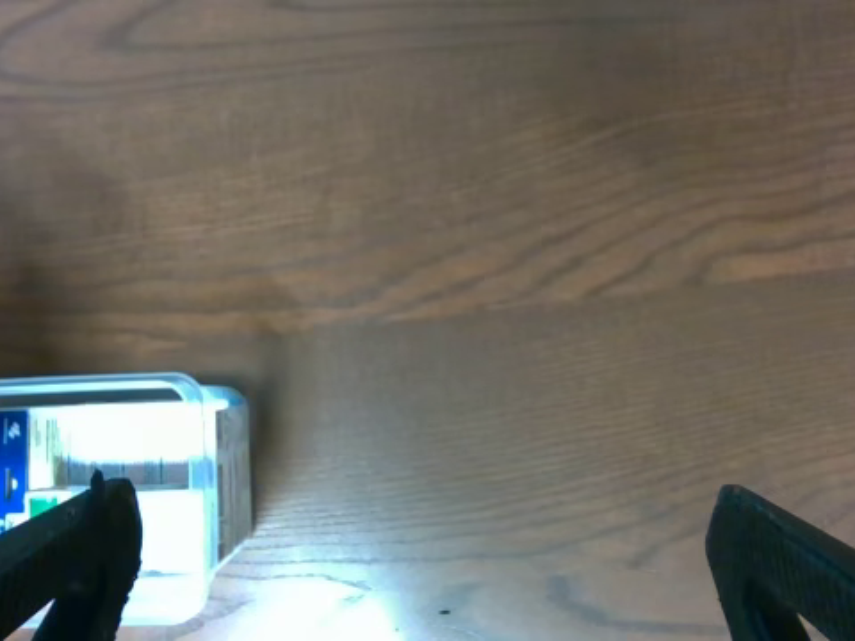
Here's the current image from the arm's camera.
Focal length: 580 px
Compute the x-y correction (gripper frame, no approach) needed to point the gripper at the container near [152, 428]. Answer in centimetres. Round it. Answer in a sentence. The gripper should go 18 centimetres to the left and 15 centimetres down.
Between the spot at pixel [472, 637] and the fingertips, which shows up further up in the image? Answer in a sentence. The fingertips are further up in the image.
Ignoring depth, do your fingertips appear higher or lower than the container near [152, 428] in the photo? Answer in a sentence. The fingertips are lower in the photo.
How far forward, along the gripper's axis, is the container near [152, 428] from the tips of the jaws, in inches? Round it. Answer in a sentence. Along the gripper's pointing direction, the container near [152, 428] lies ahead of the fingertips by 9 inches.
